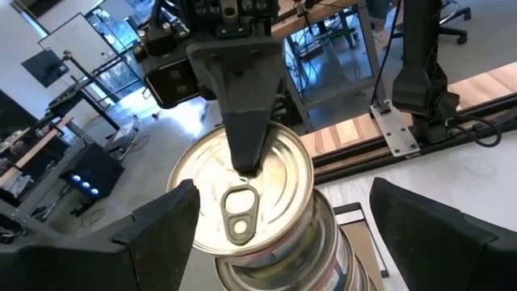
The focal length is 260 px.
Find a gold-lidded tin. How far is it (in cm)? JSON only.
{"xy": [275, 192], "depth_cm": 13.5}
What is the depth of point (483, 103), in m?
0.511
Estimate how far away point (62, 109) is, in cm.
307.7
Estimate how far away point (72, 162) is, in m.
2.752
